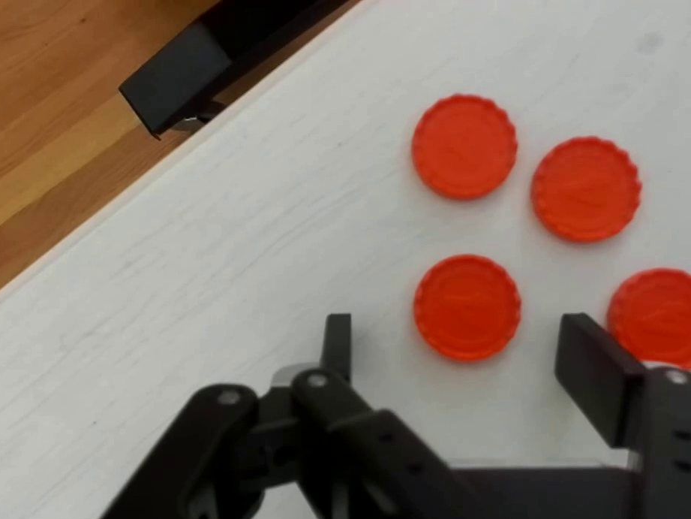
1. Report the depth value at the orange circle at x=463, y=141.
About 6.5 in
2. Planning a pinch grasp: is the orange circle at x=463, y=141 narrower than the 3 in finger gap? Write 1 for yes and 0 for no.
1
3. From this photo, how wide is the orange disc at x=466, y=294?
About 1.2 in
